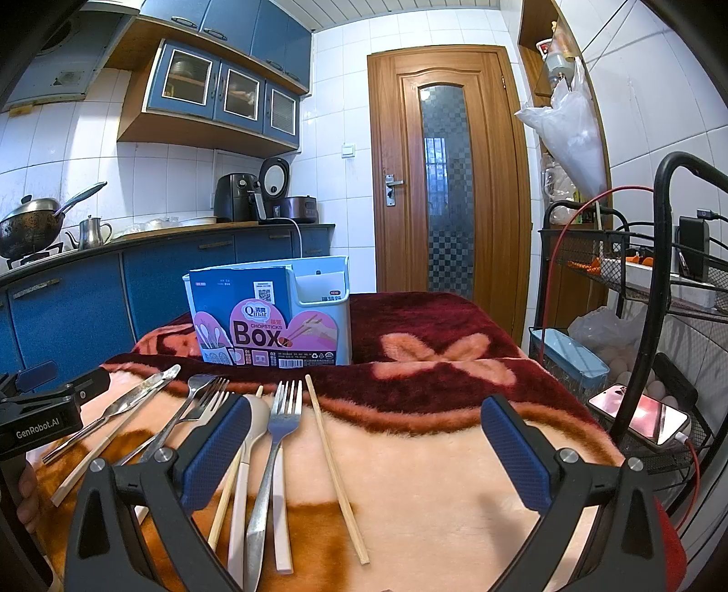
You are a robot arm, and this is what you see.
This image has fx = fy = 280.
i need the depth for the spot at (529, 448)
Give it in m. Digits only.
0.067
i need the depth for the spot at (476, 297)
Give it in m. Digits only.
1.449
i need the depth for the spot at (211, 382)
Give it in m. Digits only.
0.223
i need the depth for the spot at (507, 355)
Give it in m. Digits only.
0.309
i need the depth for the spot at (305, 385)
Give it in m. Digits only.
0.250
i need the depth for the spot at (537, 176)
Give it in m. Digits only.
1.131
